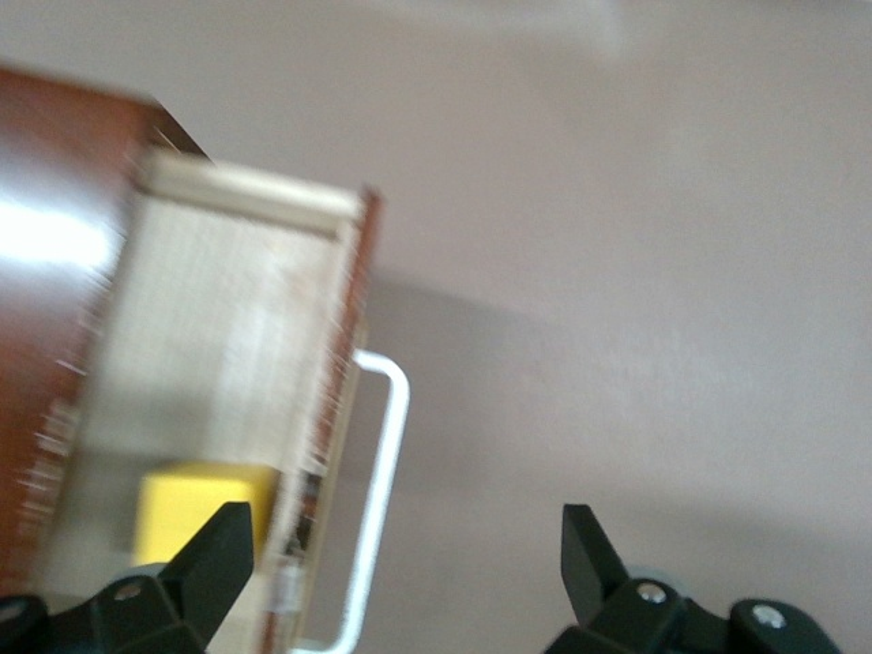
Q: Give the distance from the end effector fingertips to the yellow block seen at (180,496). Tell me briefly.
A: Straight-line range from the fingertips to the yellow block seen at (180,496): 13.4cm.
